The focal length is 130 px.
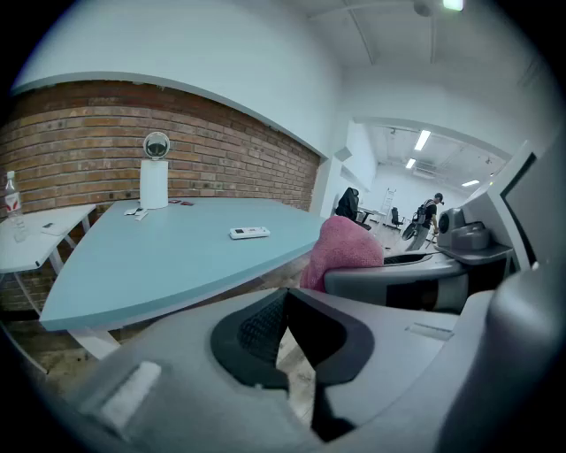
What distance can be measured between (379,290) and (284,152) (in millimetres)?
1444

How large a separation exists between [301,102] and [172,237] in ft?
4.930

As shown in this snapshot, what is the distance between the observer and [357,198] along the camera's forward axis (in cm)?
278.5

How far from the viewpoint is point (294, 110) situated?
1026mm

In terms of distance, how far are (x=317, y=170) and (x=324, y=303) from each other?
6.685 ft

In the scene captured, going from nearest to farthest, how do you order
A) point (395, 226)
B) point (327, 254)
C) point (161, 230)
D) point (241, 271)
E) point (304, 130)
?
1. point (327, 254)
2. point (241, 271)
3. point (161, 230)
4. point (304, 130)
5. point (395, 226)

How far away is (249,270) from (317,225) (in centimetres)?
51.1

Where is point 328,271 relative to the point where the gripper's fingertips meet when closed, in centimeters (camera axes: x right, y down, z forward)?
(3.0, -1.1, 0.1)

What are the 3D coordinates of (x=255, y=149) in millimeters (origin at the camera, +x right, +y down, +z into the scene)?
(-259, -623, 1028)

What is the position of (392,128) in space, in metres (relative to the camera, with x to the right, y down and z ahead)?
(2.776, -2.463, 2.492)

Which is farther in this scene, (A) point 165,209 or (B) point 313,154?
(B) point 313,154

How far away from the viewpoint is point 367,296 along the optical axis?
3.02 inches

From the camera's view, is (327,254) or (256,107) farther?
(256,107)

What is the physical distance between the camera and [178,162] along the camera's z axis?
25.47 inches

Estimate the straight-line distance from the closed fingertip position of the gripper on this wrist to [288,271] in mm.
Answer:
1473

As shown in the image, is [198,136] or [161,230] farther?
[198,136]

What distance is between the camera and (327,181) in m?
1.827

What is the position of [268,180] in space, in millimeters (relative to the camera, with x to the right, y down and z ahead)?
(-170, -416, 1255)

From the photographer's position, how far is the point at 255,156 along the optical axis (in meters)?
1.054

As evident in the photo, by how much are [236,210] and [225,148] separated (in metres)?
0.522

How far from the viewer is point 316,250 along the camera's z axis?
130 millimetres

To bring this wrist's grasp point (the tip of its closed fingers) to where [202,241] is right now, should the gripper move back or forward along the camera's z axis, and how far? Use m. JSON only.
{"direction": "forward", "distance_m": 0.223}

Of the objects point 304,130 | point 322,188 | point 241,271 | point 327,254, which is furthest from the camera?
point 322,188

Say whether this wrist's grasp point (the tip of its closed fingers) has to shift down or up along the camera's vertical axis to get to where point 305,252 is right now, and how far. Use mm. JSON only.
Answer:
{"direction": "down", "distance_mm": 51}

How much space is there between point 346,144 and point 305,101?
84.1 cm

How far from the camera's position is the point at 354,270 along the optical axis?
9.2cm

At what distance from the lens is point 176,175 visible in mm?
665
